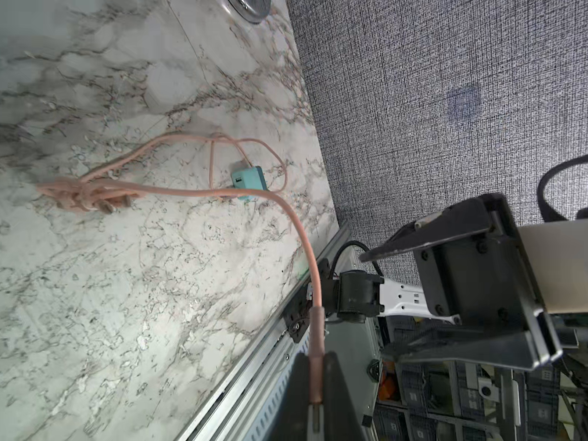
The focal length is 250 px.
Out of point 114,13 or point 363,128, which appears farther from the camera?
point 363,128

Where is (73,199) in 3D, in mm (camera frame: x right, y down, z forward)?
(-184, -16, 220)

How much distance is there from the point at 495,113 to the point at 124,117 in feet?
2.174

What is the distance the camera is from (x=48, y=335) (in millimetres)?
198

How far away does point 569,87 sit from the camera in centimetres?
44.2

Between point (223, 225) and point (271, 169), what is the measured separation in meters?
0.157

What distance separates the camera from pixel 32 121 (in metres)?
0.205

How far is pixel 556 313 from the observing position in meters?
0.126

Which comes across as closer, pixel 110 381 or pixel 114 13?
pixel 110 381

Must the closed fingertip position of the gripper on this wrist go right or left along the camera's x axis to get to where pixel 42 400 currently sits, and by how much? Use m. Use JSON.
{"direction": "left", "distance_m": 0.191}

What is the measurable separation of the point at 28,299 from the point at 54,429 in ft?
0.309

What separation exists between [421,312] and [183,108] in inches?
18.11

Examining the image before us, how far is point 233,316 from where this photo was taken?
1.155 ft

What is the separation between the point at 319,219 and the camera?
613 mm

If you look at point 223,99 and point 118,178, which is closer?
point 118,178

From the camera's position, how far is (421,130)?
58.2cm

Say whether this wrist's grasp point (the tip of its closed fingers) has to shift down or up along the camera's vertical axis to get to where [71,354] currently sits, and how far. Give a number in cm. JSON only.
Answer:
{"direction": "down", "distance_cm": 4.9}

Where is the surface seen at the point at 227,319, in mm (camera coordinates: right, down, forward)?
(-89, 127, 342)

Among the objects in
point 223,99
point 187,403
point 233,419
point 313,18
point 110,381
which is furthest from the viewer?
point 313,18

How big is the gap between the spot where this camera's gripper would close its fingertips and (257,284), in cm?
31.6

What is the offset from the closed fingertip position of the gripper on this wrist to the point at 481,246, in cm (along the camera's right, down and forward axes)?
(11.0, -3.7, 5.0)

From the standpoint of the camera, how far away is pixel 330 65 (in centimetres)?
63.6

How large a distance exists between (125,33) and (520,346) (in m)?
0.403

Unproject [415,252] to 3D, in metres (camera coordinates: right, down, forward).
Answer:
(0.096, 0.024, 0.187)

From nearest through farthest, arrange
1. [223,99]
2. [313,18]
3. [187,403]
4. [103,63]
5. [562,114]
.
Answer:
[103,63] → [187,403] → [223,99] → [562,114] → [313,18]

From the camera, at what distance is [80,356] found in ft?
0.697

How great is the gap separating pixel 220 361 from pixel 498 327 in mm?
312
